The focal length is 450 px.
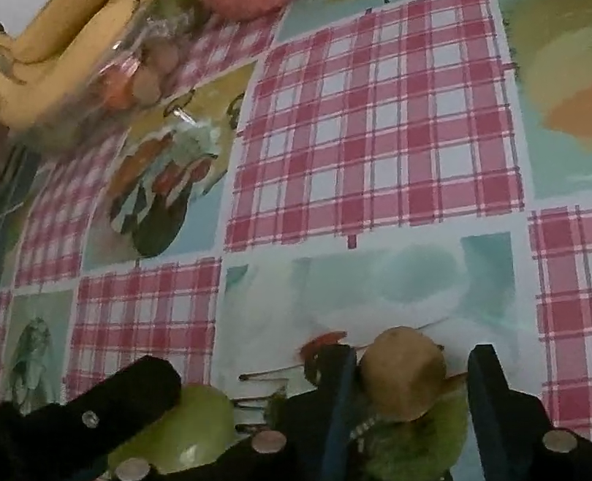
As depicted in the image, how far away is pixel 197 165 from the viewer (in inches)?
8.91

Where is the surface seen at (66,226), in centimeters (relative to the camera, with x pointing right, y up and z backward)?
(-16.6, 0.9, -29.1)

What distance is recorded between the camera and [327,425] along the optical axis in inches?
3.32

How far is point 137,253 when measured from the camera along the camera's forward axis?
0.746 feet

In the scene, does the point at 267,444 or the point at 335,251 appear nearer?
the point at 267,444

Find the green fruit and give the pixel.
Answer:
(194, 428)

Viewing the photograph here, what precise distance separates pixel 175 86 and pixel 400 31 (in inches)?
6.35

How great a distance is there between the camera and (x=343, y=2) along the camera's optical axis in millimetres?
227

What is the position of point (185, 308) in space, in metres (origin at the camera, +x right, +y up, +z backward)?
(-0.050, -0.029, -0.193)

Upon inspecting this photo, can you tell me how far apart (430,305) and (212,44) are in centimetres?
24.0

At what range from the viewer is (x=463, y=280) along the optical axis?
0.131 metres

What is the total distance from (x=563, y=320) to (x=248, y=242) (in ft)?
0.407

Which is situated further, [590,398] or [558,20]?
[558,20]

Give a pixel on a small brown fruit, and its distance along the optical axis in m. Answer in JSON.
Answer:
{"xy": [402, 379], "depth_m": 0.111}

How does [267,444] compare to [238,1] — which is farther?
[238,1]

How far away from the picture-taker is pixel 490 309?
123 millimetres

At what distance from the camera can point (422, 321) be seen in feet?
0.439

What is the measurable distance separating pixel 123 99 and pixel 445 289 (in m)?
0.261

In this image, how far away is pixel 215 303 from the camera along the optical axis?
0.603 ft
